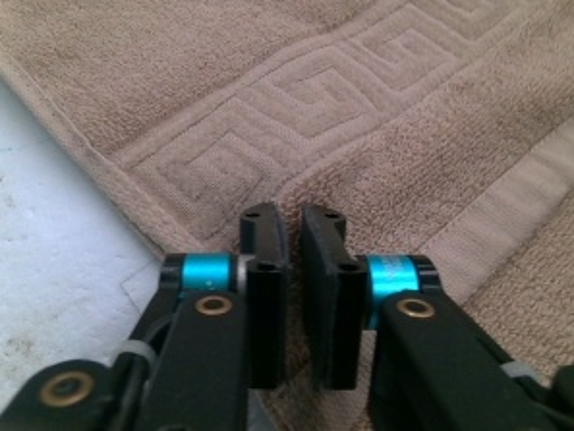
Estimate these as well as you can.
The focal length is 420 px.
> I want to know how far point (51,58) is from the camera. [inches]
5.4
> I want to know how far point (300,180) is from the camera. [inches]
4.7
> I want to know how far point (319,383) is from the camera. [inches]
3.3
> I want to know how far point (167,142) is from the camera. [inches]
4.9
